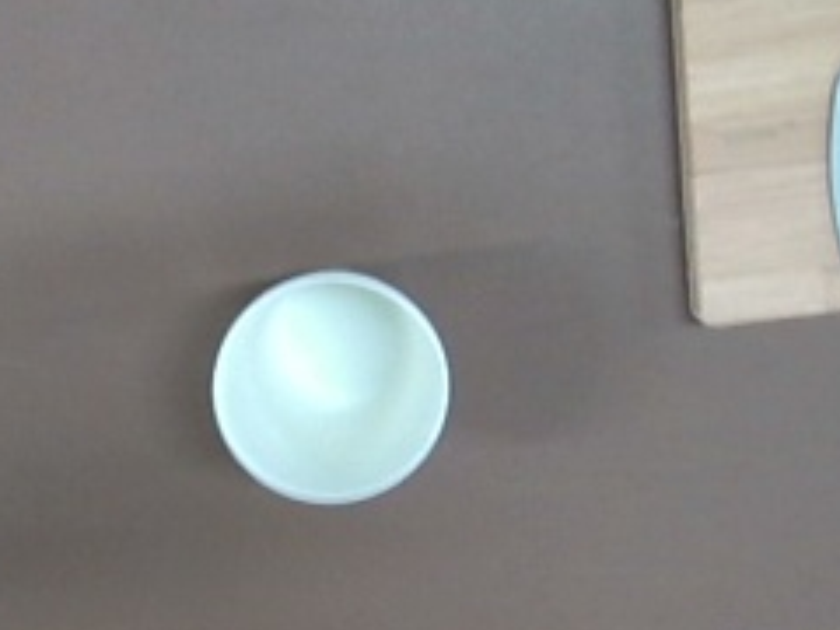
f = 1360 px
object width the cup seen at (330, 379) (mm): 77
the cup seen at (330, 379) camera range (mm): 469
